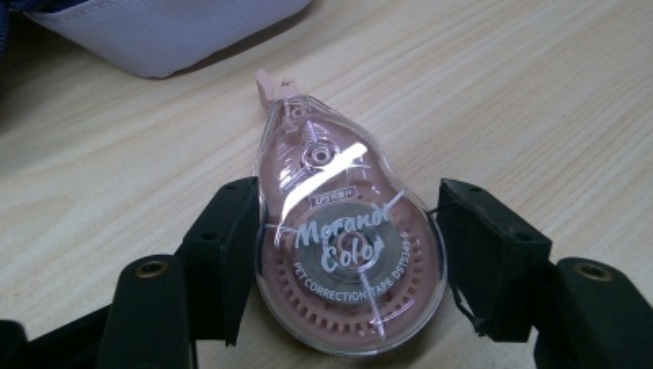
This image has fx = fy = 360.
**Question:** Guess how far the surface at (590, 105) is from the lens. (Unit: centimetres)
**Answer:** 13.8

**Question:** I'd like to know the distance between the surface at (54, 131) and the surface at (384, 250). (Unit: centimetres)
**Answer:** 12.7

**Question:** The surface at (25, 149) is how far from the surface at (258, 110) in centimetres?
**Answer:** 8.4

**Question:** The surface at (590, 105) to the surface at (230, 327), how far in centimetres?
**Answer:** 15.0

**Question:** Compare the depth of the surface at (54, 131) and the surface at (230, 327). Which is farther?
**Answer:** surface at (54, 131)

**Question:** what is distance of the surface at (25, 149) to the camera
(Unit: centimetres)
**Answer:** 12.4

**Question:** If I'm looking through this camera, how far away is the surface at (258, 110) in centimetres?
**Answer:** 13.3

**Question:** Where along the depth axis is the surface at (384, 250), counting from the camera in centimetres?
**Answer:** 8.1

